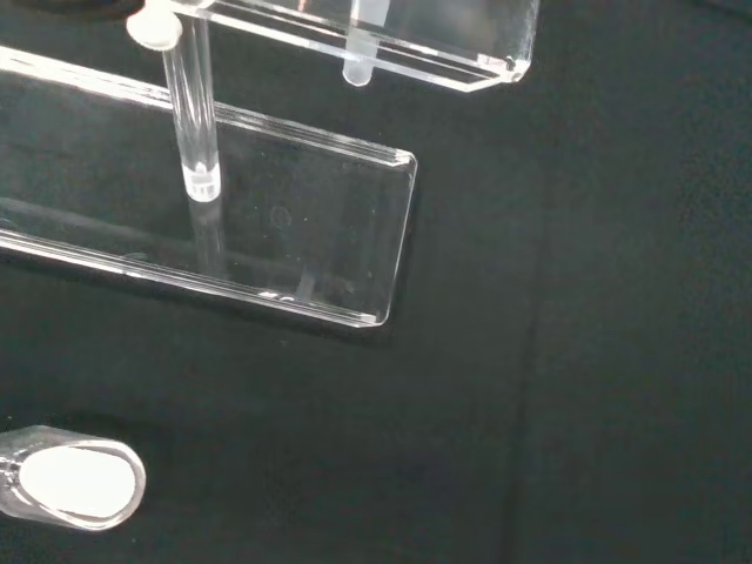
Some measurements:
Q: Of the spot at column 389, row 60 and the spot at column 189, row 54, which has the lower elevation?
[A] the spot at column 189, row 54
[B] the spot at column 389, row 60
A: [A]
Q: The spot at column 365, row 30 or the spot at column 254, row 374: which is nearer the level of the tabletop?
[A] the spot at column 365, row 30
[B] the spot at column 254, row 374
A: [B]
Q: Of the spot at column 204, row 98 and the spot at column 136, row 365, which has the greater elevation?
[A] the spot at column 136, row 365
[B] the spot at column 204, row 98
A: [B]
